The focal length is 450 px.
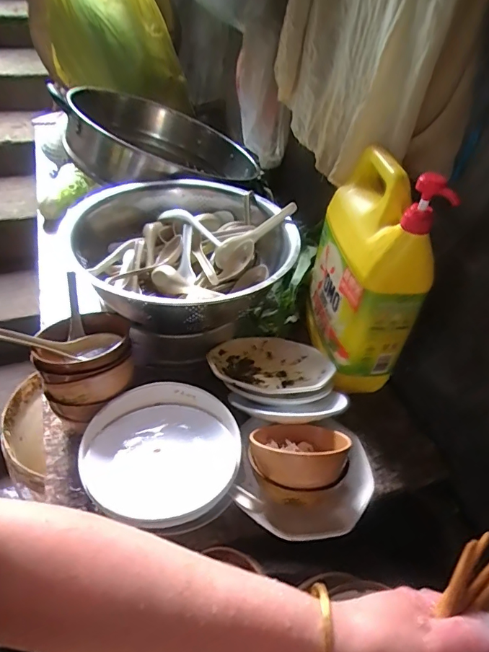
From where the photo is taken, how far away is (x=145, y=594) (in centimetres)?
25.5

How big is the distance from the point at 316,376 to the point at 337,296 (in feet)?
0.387

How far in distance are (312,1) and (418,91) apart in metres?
0.305

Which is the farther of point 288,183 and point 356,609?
point 288,183

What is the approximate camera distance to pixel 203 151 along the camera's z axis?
1074 mm

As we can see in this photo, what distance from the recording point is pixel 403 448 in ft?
2.071

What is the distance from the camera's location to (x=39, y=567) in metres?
0.246

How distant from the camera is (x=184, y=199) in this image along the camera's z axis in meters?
0.811

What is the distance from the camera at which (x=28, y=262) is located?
141.6cm

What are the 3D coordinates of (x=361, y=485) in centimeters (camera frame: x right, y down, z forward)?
(14.2, 19.2, 54.5)

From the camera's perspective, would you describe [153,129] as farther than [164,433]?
Yes

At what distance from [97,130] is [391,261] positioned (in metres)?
0.587

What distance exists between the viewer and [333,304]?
64.0 centimetres

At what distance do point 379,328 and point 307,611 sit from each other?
1.260ft

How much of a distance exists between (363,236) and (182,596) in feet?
1.480

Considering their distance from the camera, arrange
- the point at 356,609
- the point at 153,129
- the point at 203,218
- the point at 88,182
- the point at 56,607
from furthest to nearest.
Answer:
the point at 153,129 > the point at 88,182 > the point at 203,218 > the point at 356,609 > the point at 56,607

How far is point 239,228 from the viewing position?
785mm

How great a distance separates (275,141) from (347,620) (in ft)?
3.070

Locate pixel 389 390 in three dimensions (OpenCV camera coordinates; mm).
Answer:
(222, 99, 691)

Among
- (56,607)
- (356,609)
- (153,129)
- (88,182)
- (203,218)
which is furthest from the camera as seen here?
(153,129)

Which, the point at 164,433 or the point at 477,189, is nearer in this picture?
the point at 164,433

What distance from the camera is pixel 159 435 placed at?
0.526 meters

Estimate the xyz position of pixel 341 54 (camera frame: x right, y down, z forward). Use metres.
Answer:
(0.146, -0.410, 0.684)
